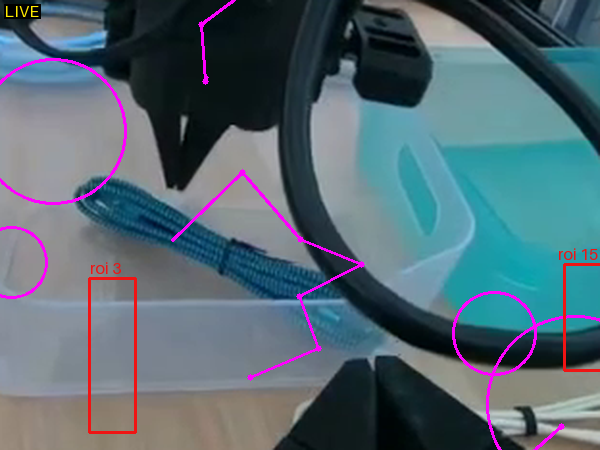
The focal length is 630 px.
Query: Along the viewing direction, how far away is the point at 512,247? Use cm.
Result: 25.4
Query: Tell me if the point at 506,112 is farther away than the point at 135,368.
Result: yes
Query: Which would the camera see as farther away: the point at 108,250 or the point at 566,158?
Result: point at 566,158
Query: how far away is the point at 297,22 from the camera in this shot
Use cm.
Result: 19.3
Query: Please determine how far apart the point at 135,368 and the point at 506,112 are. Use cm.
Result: 30.8
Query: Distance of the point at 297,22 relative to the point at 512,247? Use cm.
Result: 12.8
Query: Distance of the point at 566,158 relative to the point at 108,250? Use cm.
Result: 31.5
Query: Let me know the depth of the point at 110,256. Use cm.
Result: 30.4
